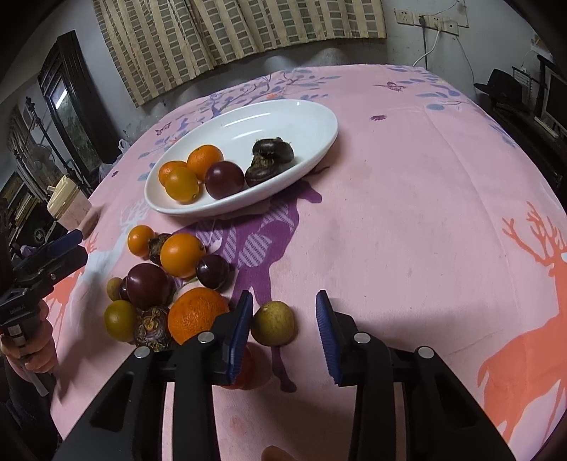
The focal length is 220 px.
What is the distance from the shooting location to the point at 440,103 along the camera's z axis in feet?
0.777

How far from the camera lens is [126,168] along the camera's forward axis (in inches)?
16.26

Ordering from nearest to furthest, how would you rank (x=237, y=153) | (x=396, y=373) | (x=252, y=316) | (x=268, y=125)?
(x=396, y=373), (x=252, y=316), (x=237, y=153), (x=268, y=125)

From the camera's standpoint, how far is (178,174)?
0.673 ft

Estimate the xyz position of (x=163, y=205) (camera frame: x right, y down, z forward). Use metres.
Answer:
(-0.134, -0.040, 0.212)

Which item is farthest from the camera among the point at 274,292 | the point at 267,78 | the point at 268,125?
the point at 267,78

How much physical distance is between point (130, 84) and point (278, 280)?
1.489 metres

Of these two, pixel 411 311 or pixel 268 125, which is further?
pixel 268 125

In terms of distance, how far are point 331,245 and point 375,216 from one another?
43 millimetres

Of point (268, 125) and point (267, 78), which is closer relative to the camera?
point (268, 125)

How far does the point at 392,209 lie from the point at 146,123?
1.398 meters

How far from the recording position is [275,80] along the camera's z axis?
1.549ft

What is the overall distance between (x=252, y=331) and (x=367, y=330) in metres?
0.067

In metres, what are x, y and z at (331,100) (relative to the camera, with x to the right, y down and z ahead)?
(0.083, -0.249, 0.322)

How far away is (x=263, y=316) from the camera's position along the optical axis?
4.61 inches

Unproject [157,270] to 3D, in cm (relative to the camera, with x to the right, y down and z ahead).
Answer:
(-10.6, 2.4, 15.8)

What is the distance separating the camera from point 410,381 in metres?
0.058

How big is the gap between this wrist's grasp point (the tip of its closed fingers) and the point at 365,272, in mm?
55

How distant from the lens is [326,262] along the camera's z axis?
150 mm

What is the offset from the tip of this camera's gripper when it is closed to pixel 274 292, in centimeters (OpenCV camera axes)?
(-0.9, -0.1, 1.9)

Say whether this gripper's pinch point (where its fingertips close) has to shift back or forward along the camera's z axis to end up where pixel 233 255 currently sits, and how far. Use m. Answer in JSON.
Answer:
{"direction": "forward", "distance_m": 0.048}

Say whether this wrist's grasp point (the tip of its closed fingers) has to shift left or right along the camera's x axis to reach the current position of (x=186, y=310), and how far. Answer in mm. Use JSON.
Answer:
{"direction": "left", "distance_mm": 61}

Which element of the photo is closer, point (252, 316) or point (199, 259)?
point (252, 316)

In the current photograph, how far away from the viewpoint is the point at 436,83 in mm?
294

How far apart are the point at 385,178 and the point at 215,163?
0.159 metres

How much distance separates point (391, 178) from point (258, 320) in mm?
165

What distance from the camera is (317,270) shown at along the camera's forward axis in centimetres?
14.8
